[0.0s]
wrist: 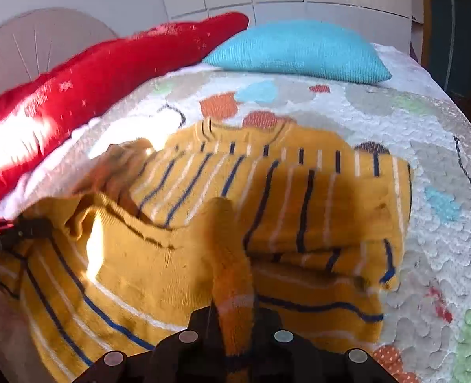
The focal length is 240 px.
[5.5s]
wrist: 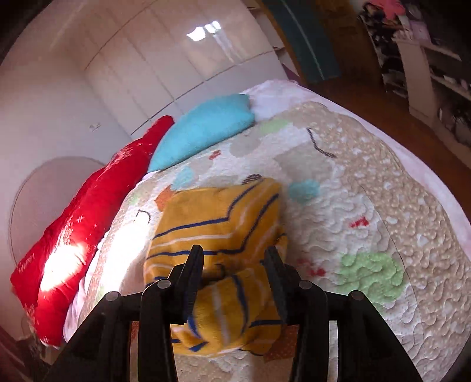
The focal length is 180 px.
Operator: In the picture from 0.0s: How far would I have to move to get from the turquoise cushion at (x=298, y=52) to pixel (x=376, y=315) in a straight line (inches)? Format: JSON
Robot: {"result_in": 20.3}
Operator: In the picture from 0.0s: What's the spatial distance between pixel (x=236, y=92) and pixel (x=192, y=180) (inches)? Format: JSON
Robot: {"result_in": 11.7}
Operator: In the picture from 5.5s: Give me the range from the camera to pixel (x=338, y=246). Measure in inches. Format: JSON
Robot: {"result_in": 7.3}
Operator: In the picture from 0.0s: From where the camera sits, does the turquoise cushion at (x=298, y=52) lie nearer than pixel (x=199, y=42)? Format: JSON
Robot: {"result": true}
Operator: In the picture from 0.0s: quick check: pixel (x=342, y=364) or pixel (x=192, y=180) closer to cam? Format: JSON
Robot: {"result": "pixel (x=342, y=364)"}
